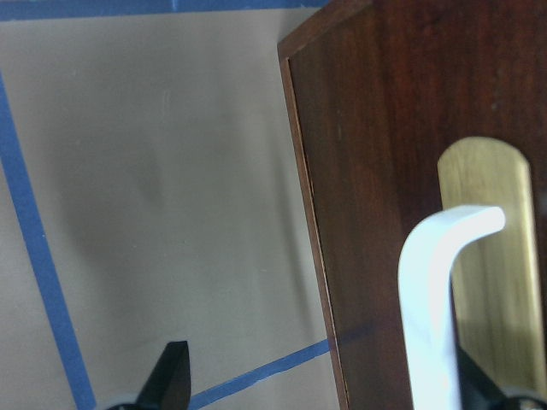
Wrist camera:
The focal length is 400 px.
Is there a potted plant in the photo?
No, there is no potted plant in the photo.
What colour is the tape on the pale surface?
The tape is blue.
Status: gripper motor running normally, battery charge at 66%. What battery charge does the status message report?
The reported battery charge is 66%.
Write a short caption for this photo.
A wrist camera looks down at a dark wooden panel with a handle, beside a pale surface marked with tape.
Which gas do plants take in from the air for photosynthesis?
Plants take in carbon dioxide for photosynthesis.
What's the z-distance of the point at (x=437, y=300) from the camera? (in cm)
It's about 12.2 centimetres away.
